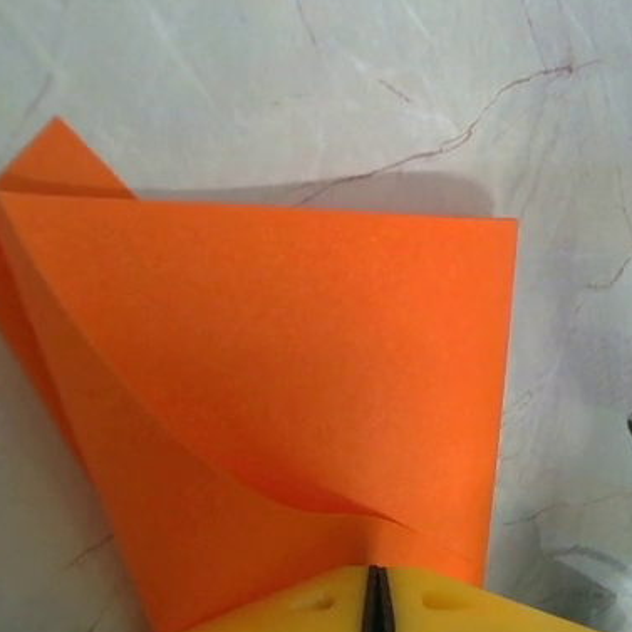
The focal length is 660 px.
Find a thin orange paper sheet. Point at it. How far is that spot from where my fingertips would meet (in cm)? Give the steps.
Where the fingertips would meet: at (378, 599), depth ≈ 9.3 cm
Thin orange paper sheet: at (269, 381), depth ≈ 7.7 cm
Forward = object depth - fingertip depth = 7.7 - 9.3 = -1.6 cm
Right of the fingertips ≈ -1.3 cm
Down from the fingertips ≈ -3.2 cm
Straight-line distance = √(forward² + right² + down²) = √((-1.6)² + (-1.3)² + (-3.2)²) = 3.8 cm
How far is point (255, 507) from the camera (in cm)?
7.7
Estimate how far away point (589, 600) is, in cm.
18.1
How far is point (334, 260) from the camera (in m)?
0.081
